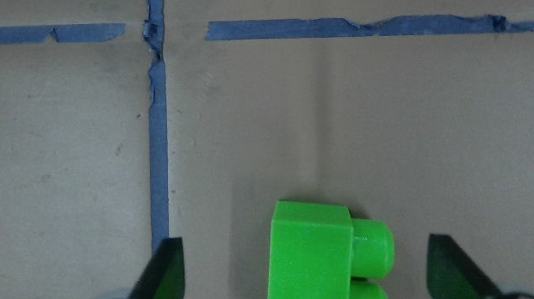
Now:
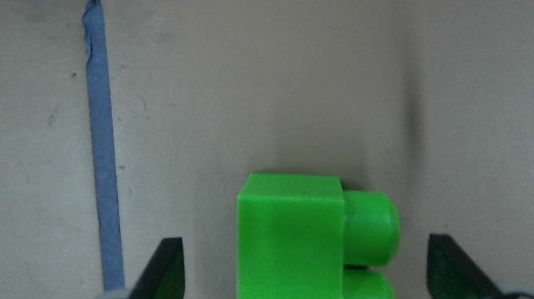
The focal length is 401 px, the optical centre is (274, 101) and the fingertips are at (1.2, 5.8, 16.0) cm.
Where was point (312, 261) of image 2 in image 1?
[327, 273]
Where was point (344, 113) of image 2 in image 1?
[353, 156]
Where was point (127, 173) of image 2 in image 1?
[177, 196]
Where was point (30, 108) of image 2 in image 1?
[101, 141]
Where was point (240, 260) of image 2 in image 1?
[271, 271]
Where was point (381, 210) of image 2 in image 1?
[380, 235]
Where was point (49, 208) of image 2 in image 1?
[111, 222]
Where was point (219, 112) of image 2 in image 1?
[254, 150]
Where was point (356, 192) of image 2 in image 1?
[361, 220]
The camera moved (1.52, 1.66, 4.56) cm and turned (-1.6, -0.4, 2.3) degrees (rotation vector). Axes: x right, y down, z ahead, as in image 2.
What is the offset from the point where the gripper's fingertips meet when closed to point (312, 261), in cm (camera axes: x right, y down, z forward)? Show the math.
Same point in image 1: (327, 273)
Lens distortion: small
Corrected for the turn = (327, 273) rotated by (1.6, 0.4, -2.3) degrees = (336, 258)
Shift in x = 336 - 312 = 24 px
Pixels from centre = 336 - 274 = 62 px
Depth = (focal length · move right - pixels from centre · move ahead) / shift = (401 · 1.52 - 62 · 4.56) / 24 = (609.52 - 282.72) / 24 = 326.8 / 24 = 13.6 cm
Right of the camera = (x - centre x) · depth / focal length = (312 - 274) · 13.6 / 401 = 1.3 cm
Down from the camera = (y - centre y) · depth / focal length = (261 - 101) · 13.6 / 401 = 5.4 cm
Offset = (right, down, depth) - fingertips = (1.3, 5.4, 13.6) - (1.2, 5.8, 16.0) = (0.1, -0.4, -2.4) cm
Would closing now pinch that exact spot? yes
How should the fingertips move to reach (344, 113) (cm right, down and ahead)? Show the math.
Same point in image 1: (353, 156)
Lens distortion: small
Corrected for the turn = (353, 156) rotated by (1.6, 0.4, -2.3) degrees = (358, 141)
Shift in y = 141 - 113 = 28 px
Pixels from centre = 141 - 101 = 40 px
Depth = (focal length · move down - pixels from centre · move ahead) / shift = (401 · 1.66 - 40 · 4.56) / 28 = (665.66 - 182.4) / 28 = 483.26 / 28 = 17.3 cm
Right of the camera = (x - centre x) · depth / focal length = (344 - 274) · 17.3 / 401 = 3.0 cm
Down from the camera = (y - centre y) · depth / focal length = (113 - 101) · 17.3 / 401 = 0.5 cm
Offset = (right, down, depth) - fingertips = (3.0, 0.5, 17.3) - (1.2, 5.8, 16.0) = (1.8, -5.3, 1.3) cm
Would closing now pinch that exact spot? no
